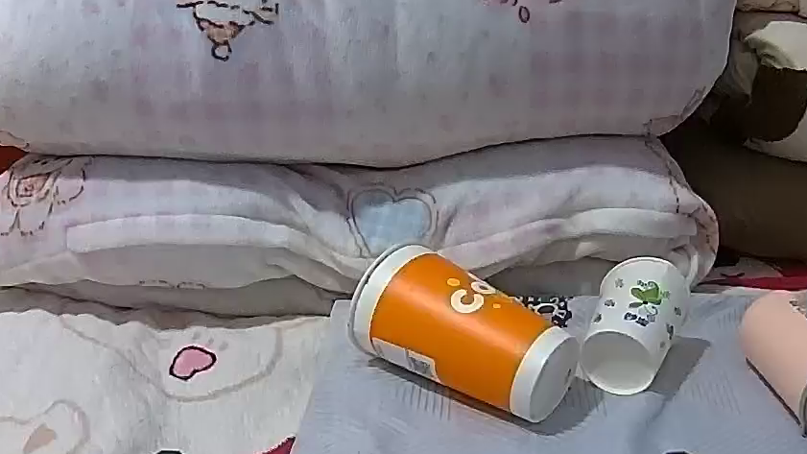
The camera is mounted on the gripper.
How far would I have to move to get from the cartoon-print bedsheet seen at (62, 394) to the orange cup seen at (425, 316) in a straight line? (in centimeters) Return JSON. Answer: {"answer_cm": 25.5}
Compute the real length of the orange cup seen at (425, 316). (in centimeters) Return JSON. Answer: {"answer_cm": 15.2}
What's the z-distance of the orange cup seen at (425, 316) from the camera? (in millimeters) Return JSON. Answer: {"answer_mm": 458}
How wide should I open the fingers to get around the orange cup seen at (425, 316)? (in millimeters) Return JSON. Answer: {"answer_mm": 71}
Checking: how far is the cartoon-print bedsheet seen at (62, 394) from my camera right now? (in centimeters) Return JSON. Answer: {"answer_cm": 44.7}
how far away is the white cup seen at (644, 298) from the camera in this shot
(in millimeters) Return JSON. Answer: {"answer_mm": 466}
